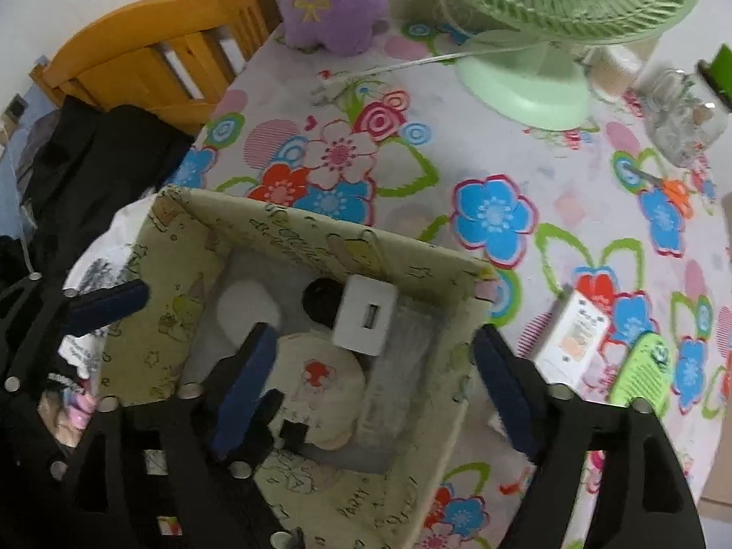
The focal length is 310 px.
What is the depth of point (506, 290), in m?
0.226
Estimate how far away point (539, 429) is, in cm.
6.3
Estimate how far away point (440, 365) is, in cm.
14.0
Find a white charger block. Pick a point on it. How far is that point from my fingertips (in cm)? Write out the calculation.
Where the fingertips would meet: at (376, 332), depth ≈ 12.9 cm
White charger block: at (369, 301), depth ≈ 16.0 cm
Forward = object depth - fingertip depth = 16.0 - 12.9 = 3.1 cm
Right of the fingertips ≈ -0.3 cm
Down from the fingertips ≈ -0.8 cm
Straight-line distance = √(forward² + right² + down²) = √(3.1² + (-0.3)² + (-0.8)²) = 3.2 cm
